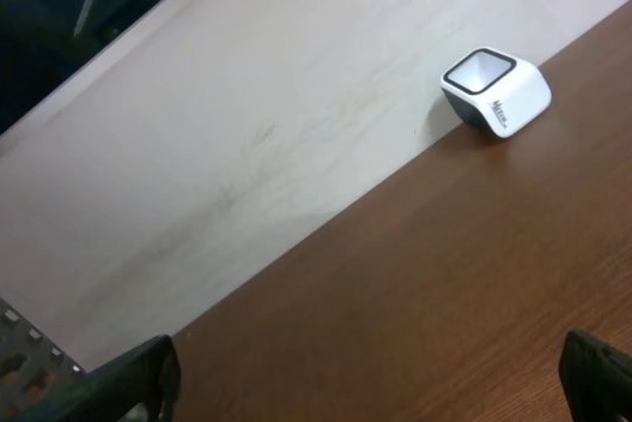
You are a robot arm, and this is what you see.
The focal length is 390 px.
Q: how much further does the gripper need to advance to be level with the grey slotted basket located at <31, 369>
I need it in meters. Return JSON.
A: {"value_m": 0.142}
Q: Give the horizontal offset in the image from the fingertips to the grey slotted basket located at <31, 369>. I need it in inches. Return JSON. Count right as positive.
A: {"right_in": -10.3}
